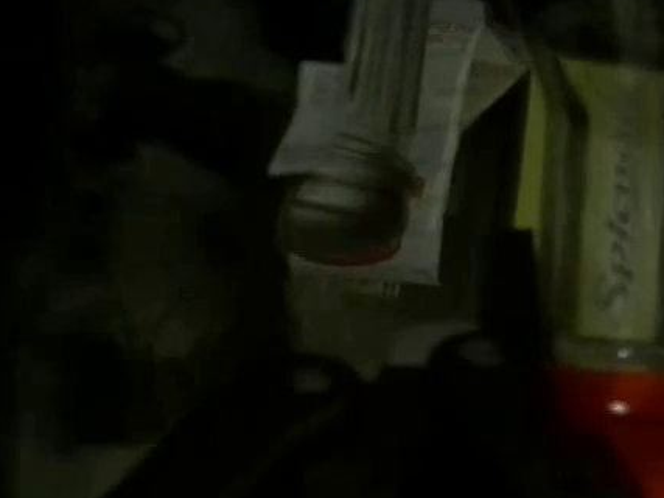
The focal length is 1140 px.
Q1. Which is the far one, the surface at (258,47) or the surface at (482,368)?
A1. The surface at (258,47).

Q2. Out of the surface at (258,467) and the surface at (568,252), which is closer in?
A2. The surface at (258,467).

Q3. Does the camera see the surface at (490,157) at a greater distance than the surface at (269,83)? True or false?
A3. True.

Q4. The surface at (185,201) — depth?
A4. About 0.148m.

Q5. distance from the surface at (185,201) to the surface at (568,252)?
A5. About 0.050m.

